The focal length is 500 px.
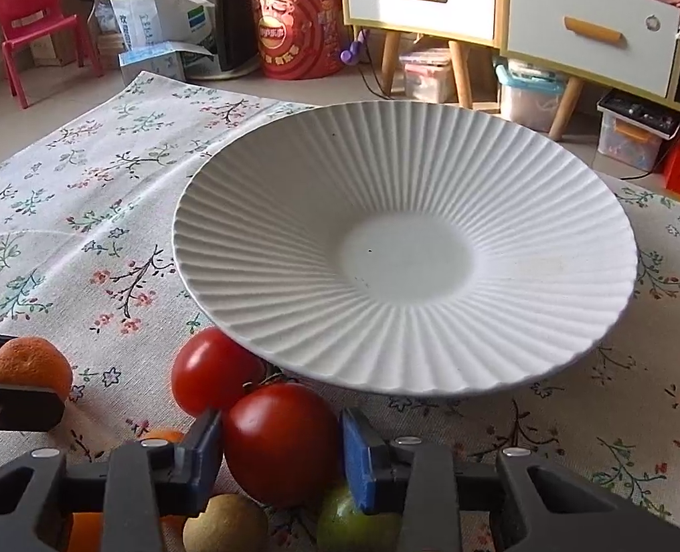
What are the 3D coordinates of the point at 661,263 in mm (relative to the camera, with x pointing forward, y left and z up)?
(236, -181, 9)

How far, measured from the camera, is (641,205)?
27.2 cm

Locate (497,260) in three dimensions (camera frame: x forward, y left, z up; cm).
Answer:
(22.8, -7.5, 0.8)

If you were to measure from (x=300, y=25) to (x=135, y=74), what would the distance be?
19.49 inches

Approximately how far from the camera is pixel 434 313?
20.6 cm

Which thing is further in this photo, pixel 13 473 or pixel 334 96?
pixel 334 96

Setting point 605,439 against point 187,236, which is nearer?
point 605,439

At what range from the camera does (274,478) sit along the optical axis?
4.95 inches

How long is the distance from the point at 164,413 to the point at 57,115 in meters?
1.521

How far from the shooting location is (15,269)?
25.7cm

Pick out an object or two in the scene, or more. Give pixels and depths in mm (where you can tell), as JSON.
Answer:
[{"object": "green fruit", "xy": [355, 520]}, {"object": "red chair", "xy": [37, 25], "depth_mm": 1493}, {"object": "ribbed white plate", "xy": [405, 259], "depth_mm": 239}, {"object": "red tomato", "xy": [281, 440], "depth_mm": 126}]

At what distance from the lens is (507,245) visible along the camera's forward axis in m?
0.232

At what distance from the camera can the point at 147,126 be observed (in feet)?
1.265

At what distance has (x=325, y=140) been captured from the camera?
10.92 inches

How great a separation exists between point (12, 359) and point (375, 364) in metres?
0.140

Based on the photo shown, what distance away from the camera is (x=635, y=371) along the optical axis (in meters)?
0.187

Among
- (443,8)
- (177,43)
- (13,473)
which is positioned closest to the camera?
(13,473)

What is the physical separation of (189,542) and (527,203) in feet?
0.703
